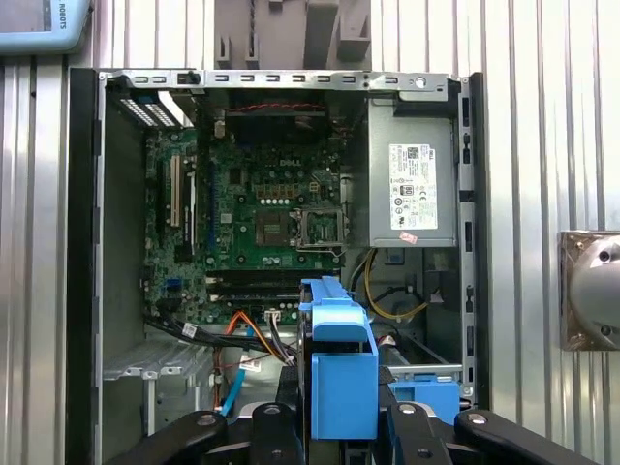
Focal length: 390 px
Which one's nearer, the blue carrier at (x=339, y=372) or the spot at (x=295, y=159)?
blue carrier at (x=339, y=372)
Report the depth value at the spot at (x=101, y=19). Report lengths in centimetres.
50.2
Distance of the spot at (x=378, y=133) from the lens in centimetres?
34.8
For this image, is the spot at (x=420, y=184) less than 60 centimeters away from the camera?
Yep.
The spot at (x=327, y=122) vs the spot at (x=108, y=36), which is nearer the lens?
spot at (x=327, y=122)
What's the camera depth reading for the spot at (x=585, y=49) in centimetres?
52.7
